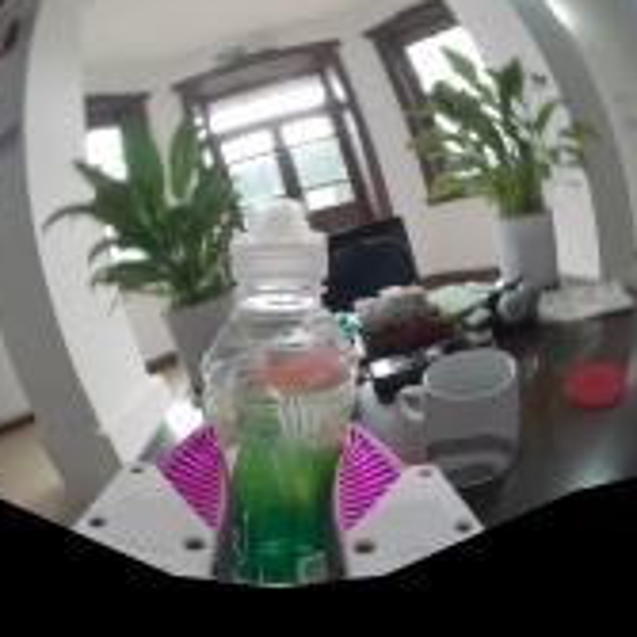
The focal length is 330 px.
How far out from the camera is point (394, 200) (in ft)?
10.997

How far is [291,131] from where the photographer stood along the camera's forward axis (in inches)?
135.49

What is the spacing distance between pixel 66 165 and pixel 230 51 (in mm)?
2899

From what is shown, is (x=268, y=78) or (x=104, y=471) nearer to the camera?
(x=104, y=471)

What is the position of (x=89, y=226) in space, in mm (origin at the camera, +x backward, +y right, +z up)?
(-1161, -991, 381)

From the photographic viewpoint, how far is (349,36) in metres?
2.747

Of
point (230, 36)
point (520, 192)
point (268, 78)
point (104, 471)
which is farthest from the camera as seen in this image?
point (268, 78)

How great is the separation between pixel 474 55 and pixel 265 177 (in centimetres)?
282.4

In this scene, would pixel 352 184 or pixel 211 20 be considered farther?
pixel 352 184

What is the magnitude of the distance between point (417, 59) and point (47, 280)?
396.6cm

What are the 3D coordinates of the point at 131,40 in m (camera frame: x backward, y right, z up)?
(-1.976, -1.770, 2.718)

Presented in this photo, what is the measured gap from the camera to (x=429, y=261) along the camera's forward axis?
3.547 metres

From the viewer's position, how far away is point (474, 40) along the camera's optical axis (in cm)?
103.3

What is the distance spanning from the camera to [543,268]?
0.577 metres

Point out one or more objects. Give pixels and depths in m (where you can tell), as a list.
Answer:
- windows [280, 135]
- dark table [577, 432]
- bottle [280, 394]
- white mug [463, 410]: 0.219 m

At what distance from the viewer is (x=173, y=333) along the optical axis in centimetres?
57.4

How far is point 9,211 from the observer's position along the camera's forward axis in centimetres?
79.8

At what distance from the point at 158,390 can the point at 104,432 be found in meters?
0.461
